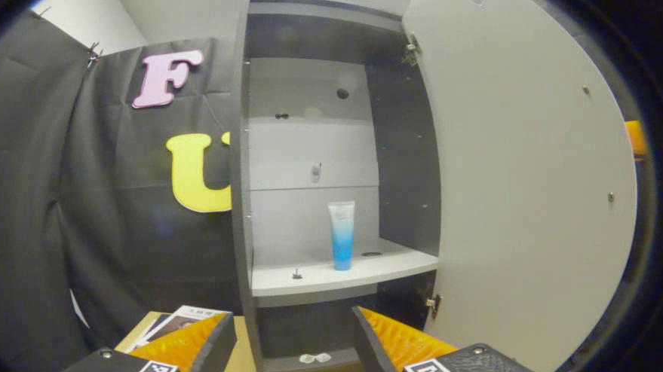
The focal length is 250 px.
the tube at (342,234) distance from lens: 41.1 centimetres
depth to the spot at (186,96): 78.2 centimetres
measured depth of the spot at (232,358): 44.9 centimetres
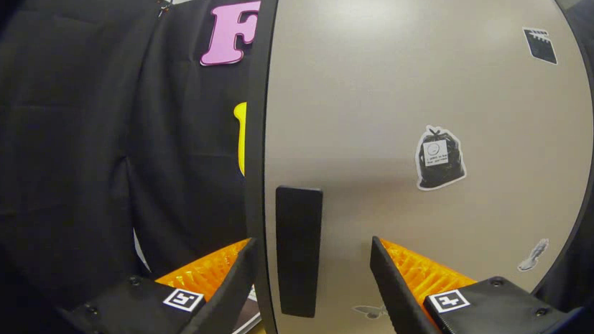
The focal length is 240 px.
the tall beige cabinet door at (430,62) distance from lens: 12.4 centimetres
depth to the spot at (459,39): 11.4 centimetres
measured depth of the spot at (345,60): 13.6 centimetres
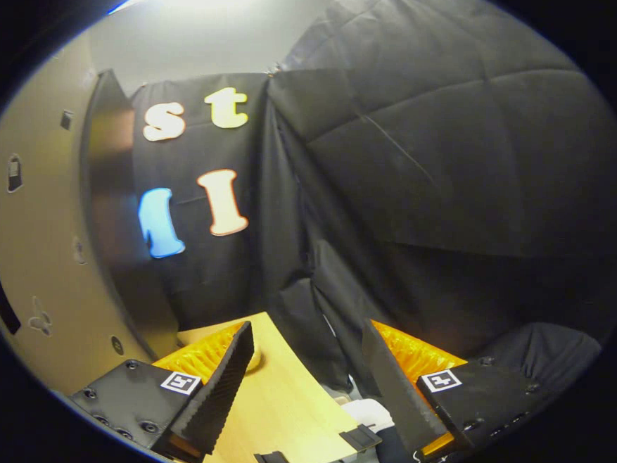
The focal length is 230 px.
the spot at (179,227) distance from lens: 68.4 centimetres
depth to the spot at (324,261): 76.1 centimetres
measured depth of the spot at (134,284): 33.1 centimetres
